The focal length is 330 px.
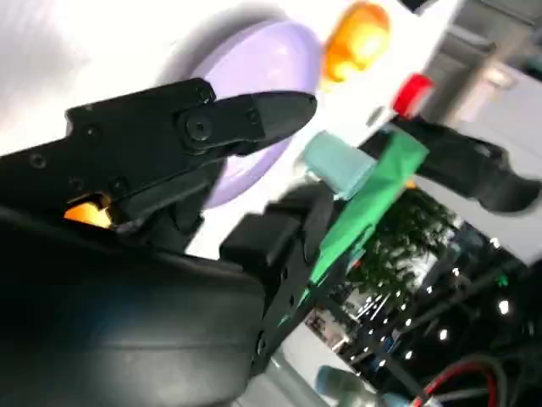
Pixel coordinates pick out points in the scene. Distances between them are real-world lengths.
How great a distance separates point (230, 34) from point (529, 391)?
15.567 feet

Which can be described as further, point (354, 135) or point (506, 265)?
point (506, 265)

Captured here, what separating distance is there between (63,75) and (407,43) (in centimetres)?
58.0

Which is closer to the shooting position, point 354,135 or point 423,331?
point 354,135

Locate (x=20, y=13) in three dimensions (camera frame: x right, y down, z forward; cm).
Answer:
(-11.5, -8.8, 15.2)

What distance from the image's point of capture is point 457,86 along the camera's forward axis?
5.861 feet

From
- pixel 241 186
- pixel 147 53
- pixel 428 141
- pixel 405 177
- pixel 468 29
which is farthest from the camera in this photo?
pixel 468 29

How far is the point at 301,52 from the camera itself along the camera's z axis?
1.012 feet

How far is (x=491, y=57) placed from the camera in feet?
5.29

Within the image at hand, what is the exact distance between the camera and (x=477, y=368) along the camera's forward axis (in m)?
4.47

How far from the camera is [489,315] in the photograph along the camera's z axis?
15.119ft

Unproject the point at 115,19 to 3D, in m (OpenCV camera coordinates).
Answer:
(-0.087, -0.104, 0.184)

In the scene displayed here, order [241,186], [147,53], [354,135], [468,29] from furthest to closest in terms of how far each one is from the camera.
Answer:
1. [468,29]
2. [354,135]
3. [241,186]
4. [147,53]

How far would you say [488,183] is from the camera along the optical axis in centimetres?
132.1

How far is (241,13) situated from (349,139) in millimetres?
481

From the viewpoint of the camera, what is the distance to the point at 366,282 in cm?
428.5

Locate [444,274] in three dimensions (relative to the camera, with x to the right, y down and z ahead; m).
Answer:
(2.552, 1.011, 4.870)

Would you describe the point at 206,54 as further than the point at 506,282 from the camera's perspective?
No

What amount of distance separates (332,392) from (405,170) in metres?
0.92

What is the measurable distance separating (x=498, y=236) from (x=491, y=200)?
1363mm

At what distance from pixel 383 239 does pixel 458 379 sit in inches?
96.10

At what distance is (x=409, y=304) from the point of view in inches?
200.89

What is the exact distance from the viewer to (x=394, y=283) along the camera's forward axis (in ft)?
13.83
